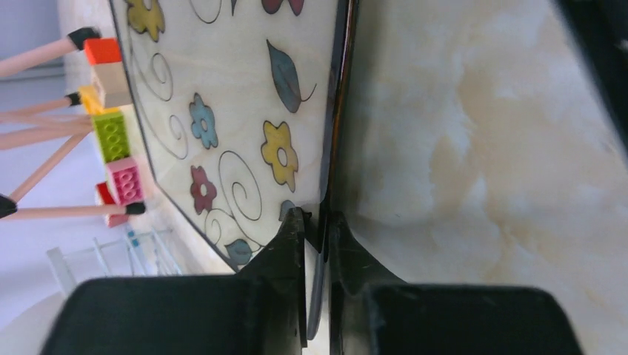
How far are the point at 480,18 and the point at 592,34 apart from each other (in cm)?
2.5

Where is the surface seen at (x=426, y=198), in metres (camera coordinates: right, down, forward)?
(0.039, 0.008, 0.116)

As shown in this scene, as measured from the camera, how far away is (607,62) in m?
0.070

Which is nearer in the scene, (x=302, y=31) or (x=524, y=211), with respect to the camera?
(x=524, y=211)

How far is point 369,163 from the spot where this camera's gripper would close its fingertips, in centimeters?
3.8

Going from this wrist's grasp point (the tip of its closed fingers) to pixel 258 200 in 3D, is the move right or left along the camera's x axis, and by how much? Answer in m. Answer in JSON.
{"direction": "left", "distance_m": 0.035}

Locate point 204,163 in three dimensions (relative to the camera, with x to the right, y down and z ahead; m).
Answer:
(-0.078, -0.009, 0.215)

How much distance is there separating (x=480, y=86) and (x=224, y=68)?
124 mm

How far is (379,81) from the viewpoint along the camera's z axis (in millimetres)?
113

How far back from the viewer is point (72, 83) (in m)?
0.551

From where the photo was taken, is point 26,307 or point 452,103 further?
point 26,307

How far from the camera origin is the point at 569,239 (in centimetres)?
8.7

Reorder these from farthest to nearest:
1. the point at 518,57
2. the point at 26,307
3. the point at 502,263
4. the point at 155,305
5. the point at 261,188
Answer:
the point at 26,307 → the point at 261,188 → the point at 502,263 → the point at 518,57 → the point at 155,305

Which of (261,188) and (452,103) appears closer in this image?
(452,103)

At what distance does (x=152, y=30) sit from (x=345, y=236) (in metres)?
0.184

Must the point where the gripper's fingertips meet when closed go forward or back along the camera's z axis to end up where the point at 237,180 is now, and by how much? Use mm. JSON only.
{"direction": "forward", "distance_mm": 44}

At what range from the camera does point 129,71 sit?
0.803 ft

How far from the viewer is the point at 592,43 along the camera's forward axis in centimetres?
7.0

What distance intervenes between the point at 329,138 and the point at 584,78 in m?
0.081

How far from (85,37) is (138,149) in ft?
0.418

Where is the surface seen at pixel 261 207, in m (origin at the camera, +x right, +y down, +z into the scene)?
(-0.033, 0.017, 0.182)

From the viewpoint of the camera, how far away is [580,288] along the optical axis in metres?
0.089

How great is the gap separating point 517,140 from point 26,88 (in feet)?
2.568

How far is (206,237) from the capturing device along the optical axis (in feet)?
0.797

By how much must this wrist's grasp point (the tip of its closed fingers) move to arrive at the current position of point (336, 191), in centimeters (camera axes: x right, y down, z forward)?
(0.8, -1.3, 0.2)

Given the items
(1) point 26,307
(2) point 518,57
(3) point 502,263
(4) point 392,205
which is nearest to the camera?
(2) point 518,57

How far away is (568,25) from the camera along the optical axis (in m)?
0.072
